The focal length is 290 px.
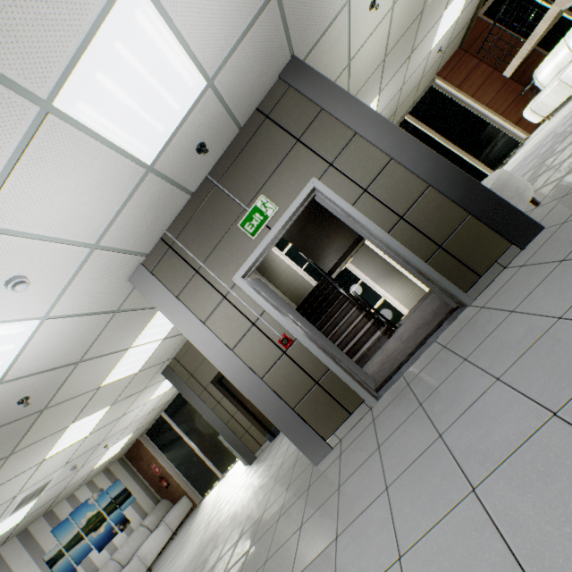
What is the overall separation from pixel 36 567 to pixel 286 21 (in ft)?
40.8

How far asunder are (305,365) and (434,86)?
10.1 meters

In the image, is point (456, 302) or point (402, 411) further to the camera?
point (456, 302)

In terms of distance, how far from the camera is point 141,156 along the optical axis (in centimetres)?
269

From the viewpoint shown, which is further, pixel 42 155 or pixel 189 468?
pixel 189 468

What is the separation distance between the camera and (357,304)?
4910mm

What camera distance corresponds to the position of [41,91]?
5.94 feet

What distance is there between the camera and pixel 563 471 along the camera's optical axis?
1.07 m

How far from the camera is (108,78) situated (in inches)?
80.5

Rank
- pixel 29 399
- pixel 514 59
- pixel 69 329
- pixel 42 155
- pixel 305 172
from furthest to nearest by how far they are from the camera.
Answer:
1. pixel 514 59
2. pixel 29 399
3. pixel 69 329
4. pixel 305 172
5. pixel 42 155

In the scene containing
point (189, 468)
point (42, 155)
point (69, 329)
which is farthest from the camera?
point (189, 468)

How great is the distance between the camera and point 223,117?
317cm

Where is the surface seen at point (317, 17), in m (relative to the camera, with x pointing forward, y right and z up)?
(3.24, 0.36, 3.04)

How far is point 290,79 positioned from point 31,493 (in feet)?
30.4

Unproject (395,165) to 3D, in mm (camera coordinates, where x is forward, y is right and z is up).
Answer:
(3129, 1198, 1315)

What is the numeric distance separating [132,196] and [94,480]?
11.2 meters

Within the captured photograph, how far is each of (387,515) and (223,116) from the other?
148 inches

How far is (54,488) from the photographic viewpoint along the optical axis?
723 centimetres

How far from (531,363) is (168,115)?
10.9 ft

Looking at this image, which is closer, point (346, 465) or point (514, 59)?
point (346, 465)

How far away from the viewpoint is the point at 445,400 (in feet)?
6.74

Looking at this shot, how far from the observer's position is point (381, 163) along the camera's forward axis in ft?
10.4

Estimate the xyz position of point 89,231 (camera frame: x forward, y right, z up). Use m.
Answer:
(2.80, -1.92, 0.54)
